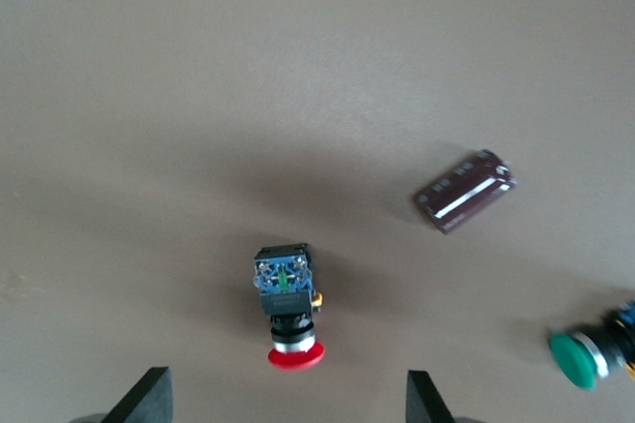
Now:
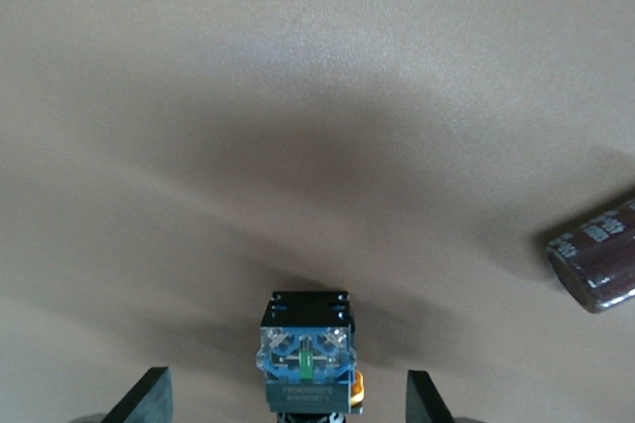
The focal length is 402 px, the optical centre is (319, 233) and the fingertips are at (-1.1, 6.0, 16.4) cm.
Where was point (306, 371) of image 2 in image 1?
[283, 285]
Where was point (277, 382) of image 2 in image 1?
[267, 294]
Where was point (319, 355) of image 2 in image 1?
[290, 274]
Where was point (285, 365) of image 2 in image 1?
[271, 283]
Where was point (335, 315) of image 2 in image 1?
[298, 252]
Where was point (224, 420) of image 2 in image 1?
[238, 340]
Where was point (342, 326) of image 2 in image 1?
[301, 254]
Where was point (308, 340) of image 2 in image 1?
[282, 266]
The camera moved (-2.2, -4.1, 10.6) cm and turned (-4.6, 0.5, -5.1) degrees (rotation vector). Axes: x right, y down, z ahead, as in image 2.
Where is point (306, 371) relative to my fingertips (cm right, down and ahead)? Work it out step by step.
Same point in image 1: (283, 285)
Lens distortion: small
Without the rotation = (283, 285) rotated by (4.6, -0.5, 5.1) degrees = (277, 249)
Disparity in y = 249 - 371 = -122 px
Pixels from centre = 249 - 233 = 16 px
Depth = (focal length * move down - pixels from centre * move ahead) / disparity = (402 * (-4.1) - 16 * 10.6) / (-122) = (-1648.2 - 169.6) / (-122) = -1817.8 / (-122) = 14.9 cm
Right of the camera = (x - centre x) * depth / focal length = (306 - 319) * 14.9 / 402 = -0.5 cm
Down from the camera = (y - centre y) * depth / focal length = (371 - 233) * 14.9 / 402 = 5.1 cm
Offset = (right, down, depth) - fingertips = (-0.5, 5.1, 14.9) - (-1.1, 6.0, 16.4) = (0.6, -0.9, -1.5) cm
Would closing now pinch that exact spot? yes
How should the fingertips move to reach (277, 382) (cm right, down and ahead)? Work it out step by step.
Same point in image 1: (267, 294)
Lens distortion: small
Without the rotation = (267, 294) rotated by (4.6, -0.5, 5.1) degrees = (260, 256)
Disparity in y = 256 - 382 = -126 px
Pixels from centre = 256 - 233 = 23 px
Depth = (focal length * move down - pixels from centre * move ahead) / disparity = (402 * (-4.1) - 23 * 10.6) / (-126) = (-1648.2 - 243.8) / (-126) = -1892 / (-126) = 15.0 cm
Right of the camera = (x - centre x) * depth / focal length = (277 - 319) * 15.0 / 402 = -1.6 cm
Down from the camera = (y - centre y) * depth / focal length = (382 - 233) * 15.0 / 402 = 5.6 cm
Offset = (right, down, depth) - fingertips = (-1.6, 5.6, 15.0) - (-1.1, 6.0, 16.4) = (-0.5, -0.4, -1.4) cm
Would closing now pinch that exact spot? yes
